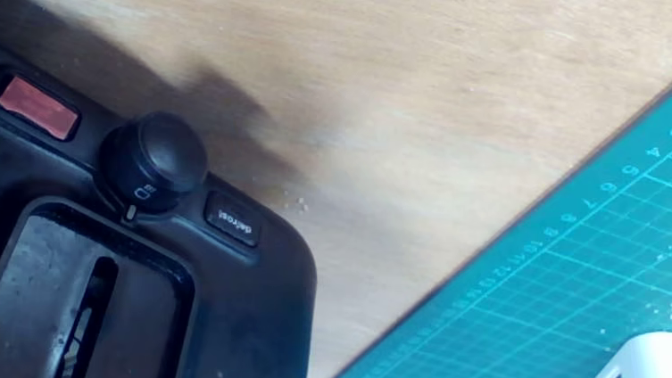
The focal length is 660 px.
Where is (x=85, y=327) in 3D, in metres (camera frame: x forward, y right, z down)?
(0.221, -0.085, 0.047)

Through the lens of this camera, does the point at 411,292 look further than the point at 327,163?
Yes

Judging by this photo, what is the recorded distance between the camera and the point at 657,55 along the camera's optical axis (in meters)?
0.269

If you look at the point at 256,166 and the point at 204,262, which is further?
the point at 256,166

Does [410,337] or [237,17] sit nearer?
[237,17]

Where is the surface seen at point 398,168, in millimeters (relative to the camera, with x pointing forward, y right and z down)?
(332, 32, -11)

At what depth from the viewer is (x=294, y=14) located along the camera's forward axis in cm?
26.8

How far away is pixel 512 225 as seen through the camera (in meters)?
0.359

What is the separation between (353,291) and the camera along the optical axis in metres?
0.425

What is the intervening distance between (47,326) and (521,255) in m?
0.256

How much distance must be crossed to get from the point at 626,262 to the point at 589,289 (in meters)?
0.032

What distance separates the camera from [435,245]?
0.379m

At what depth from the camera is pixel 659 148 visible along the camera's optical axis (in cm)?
30.3

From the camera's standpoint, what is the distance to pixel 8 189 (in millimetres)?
220

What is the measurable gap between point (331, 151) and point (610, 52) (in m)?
0.131

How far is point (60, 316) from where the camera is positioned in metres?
0.216

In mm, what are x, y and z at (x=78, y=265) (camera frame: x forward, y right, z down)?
(228, -89, 27)

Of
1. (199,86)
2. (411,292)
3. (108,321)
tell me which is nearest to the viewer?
(108,321)

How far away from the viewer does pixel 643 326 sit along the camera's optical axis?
0.419 m

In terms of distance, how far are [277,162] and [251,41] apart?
0.247 feet

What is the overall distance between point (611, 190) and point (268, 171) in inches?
6.75

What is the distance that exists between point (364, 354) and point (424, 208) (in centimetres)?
17.8

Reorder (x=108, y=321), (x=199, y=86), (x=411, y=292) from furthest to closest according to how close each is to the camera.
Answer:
(x=411, y=292) > (x=199, y=86) > (x=108, y=321)
